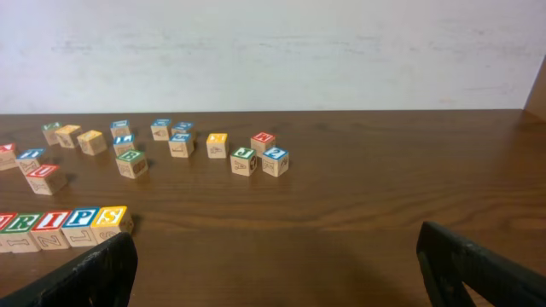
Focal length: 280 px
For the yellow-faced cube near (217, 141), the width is 1.3 inches.
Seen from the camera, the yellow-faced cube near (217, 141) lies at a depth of 17.4 inches.
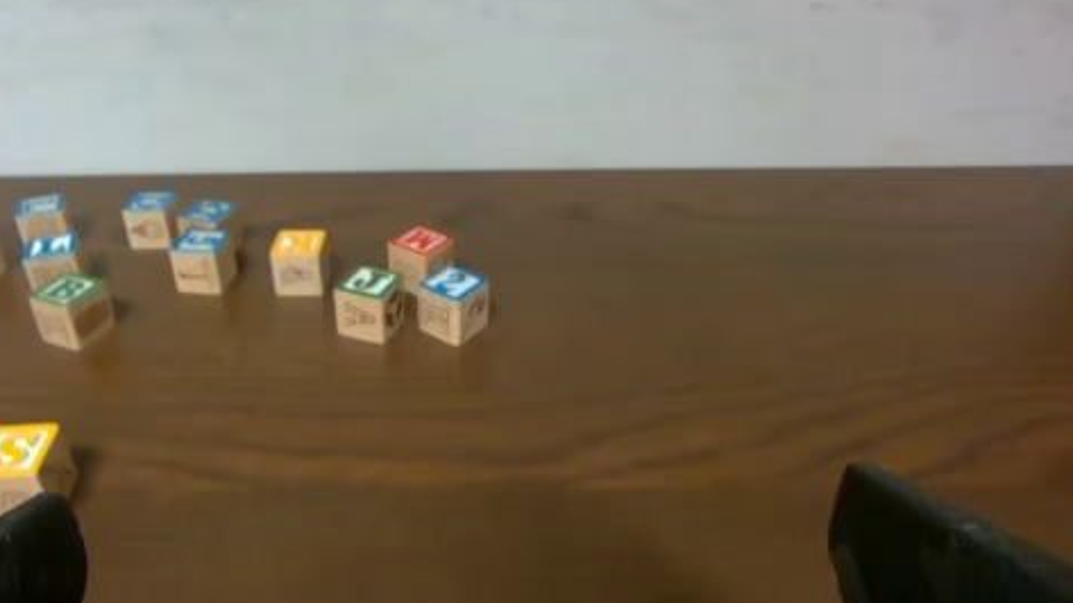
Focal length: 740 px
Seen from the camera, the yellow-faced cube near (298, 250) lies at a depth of 17.5 inches.
